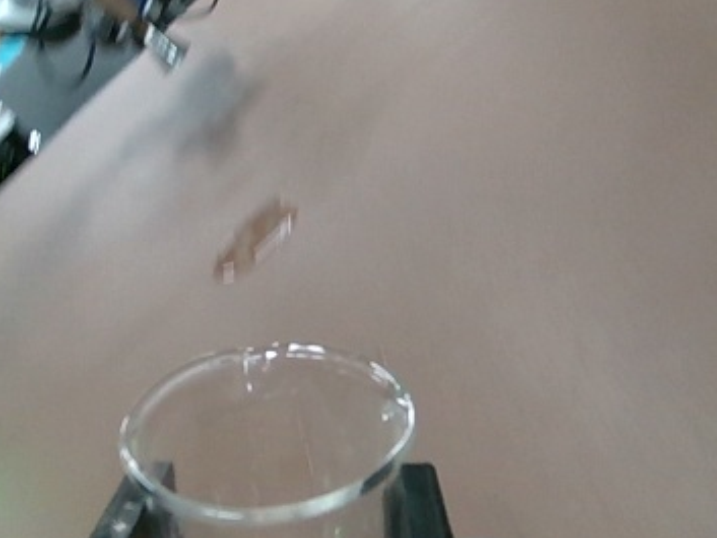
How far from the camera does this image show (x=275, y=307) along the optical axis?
0.54 meters

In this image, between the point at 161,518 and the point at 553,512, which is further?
the point at 553,512

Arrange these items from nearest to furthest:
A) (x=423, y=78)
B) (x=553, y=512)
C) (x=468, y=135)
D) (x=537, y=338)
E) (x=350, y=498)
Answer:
(x=350, y=498), (x=553, y=512), (x=537, y=338), (x=468, y=135), (x=423, y=78)

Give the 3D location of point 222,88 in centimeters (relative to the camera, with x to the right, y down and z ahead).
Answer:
(-17.7, -23.5, 100.4)

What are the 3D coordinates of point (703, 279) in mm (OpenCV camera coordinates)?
(142, 4, 327)

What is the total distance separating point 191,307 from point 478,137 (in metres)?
0.27

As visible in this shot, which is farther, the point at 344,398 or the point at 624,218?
the point at 624,218

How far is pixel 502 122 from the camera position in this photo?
50.4cm

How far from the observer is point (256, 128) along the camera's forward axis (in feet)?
2.65

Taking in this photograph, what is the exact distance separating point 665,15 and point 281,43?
1.923 feet

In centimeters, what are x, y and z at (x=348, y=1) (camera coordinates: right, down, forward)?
(-1.2, -31.1, 89.3)

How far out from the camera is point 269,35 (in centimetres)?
102.2

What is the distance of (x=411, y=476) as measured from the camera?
0.500 feet

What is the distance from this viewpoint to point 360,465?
165mm

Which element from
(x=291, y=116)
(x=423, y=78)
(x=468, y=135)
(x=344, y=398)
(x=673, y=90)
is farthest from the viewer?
(x=291, y=116)

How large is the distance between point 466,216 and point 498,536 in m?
0.20

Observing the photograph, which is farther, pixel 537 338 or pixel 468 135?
pixel 468 135

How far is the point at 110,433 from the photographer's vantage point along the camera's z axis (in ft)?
1.89

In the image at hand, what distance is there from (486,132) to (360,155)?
129mm

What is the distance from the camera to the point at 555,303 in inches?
14.71

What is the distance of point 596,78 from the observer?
469mm

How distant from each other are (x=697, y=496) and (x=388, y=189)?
1.038 ft

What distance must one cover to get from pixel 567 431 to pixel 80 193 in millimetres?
950
